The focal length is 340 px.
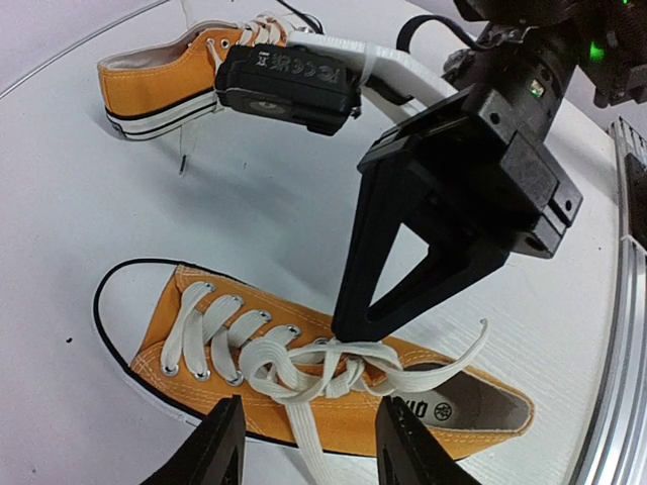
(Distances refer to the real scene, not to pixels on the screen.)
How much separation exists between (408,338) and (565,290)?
0.18 meters

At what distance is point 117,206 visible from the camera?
23.6 cm

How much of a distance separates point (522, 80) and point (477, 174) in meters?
0.06

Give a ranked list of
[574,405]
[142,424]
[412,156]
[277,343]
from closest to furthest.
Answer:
[412,156] → [277,343] → [142,424] → [574,405]

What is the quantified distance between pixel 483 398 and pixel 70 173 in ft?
1.18

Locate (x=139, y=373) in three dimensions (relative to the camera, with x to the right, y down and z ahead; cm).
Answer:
(-9.2, 7.2, 15.5)

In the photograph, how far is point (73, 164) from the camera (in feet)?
0.82

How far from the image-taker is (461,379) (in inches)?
7.32

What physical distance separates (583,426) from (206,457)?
311 millimetres

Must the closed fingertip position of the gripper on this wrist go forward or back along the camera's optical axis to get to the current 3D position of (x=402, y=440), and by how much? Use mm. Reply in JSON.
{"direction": "back", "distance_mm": 24}

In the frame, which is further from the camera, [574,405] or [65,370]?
[574,405]

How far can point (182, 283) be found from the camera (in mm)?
170

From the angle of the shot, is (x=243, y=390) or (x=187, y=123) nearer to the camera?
(x=243, y=390)

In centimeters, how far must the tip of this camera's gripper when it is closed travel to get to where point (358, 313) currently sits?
5.3

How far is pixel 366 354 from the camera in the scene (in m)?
0.14

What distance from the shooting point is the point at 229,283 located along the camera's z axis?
18.3 centimetres

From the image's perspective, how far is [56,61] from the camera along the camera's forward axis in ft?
1.04

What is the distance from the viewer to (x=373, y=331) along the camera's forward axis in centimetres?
14.2

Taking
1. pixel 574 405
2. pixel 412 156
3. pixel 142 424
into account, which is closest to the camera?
pixel 412 156

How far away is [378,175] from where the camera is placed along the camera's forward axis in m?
0.14

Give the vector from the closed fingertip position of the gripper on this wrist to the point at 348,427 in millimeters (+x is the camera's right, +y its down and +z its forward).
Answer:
(16, 41, 56)

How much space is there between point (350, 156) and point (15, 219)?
29.9cm

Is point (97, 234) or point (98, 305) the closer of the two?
point (98, 305)

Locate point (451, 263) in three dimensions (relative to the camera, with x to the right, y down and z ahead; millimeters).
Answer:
(59, 12, 142)

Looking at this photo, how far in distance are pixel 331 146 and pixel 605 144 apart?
1.573ft

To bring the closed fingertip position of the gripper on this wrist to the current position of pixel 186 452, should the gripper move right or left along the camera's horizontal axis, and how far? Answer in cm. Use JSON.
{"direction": "left", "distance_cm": 2.8}

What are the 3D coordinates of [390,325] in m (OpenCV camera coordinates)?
(0.033, 0.038, 0.142)
